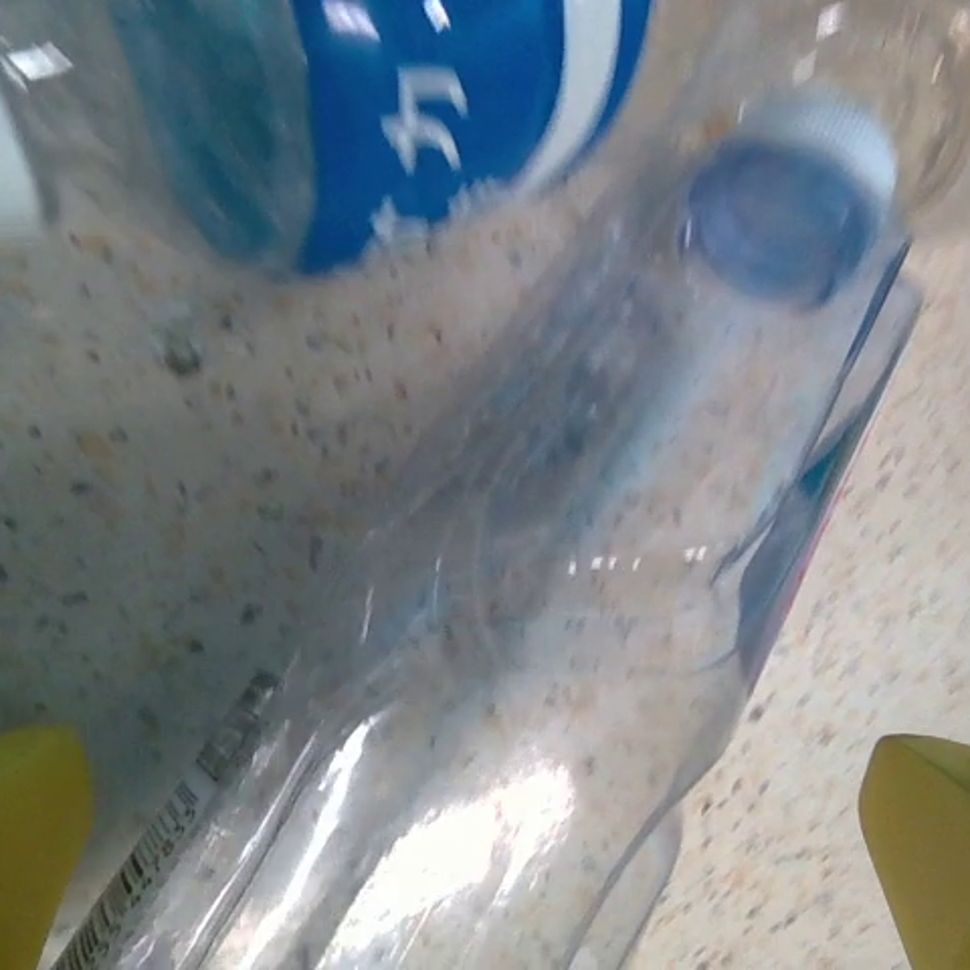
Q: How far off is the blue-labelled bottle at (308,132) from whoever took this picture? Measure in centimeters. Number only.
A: 7.2
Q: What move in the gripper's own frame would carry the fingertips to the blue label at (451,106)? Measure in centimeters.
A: left: 0.3, up: 7.1, forward: 1.9
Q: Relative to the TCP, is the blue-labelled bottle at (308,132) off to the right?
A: No.
